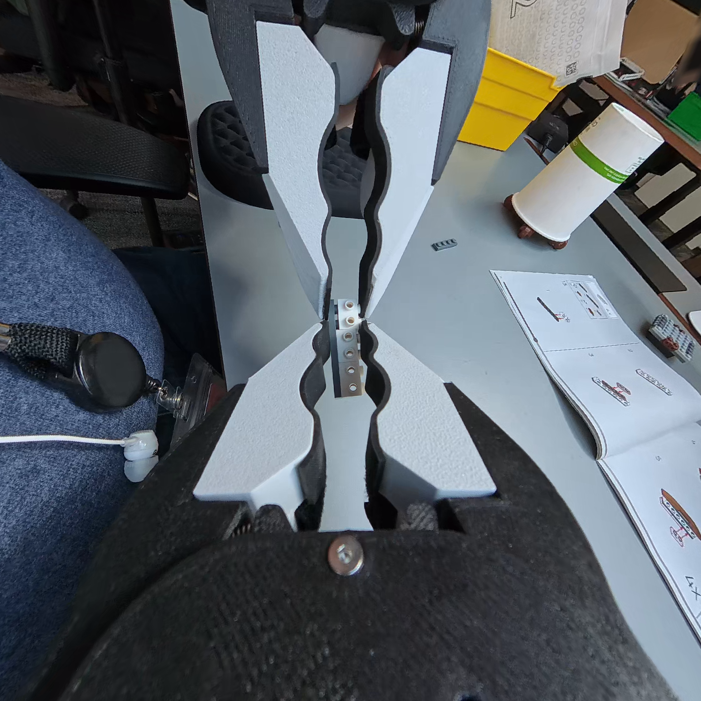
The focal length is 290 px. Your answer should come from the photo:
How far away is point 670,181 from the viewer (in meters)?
3.33

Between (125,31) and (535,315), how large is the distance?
104.6 centimetres

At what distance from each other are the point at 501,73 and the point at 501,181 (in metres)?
0.12

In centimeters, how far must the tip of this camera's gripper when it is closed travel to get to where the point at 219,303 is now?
9.2

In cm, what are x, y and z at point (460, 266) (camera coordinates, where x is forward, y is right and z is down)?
(29.5, 11.1, -8.5)

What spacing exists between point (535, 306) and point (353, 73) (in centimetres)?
27.3

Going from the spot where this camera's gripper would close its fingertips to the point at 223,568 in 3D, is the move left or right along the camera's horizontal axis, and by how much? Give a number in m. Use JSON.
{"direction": "left", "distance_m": 0.019}

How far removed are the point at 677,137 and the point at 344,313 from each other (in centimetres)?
192.2

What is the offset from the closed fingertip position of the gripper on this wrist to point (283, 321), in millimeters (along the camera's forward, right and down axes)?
(45, -43, -6)

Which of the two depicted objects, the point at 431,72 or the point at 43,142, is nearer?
the point at 431,72

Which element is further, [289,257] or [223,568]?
[289,257]

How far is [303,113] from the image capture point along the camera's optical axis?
102 millimetres

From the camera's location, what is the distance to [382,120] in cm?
10.8

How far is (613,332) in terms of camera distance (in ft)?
1.08

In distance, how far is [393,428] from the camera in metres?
0.08

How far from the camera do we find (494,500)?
0.204ft

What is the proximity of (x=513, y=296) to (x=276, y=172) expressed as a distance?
0.900 ft

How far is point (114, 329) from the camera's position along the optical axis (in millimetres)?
135

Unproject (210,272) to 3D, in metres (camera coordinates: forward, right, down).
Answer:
(0.199, -0.095, -0.053)

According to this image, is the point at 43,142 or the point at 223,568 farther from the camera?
the point at 43,142

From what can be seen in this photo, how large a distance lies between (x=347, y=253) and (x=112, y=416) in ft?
0.64

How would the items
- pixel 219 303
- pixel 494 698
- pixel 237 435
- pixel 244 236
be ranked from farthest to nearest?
1. pixel 244 236
2. pixel 219 303
3. pixel 237 435
4. pixel 494 698

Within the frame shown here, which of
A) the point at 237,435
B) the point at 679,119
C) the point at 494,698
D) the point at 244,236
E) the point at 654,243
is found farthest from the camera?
the point at 679,119

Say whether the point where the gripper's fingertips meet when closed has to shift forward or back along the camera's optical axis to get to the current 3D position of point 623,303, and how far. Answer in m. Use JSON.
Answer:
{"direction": "forward", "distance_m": 0.221}

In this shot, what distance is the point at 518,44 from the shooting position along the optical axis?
1.370ft

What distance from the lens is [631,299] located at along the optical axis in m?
0.39

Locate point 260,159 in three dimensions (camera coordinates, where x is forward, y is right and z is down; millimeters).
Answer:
(105, -32, -68)
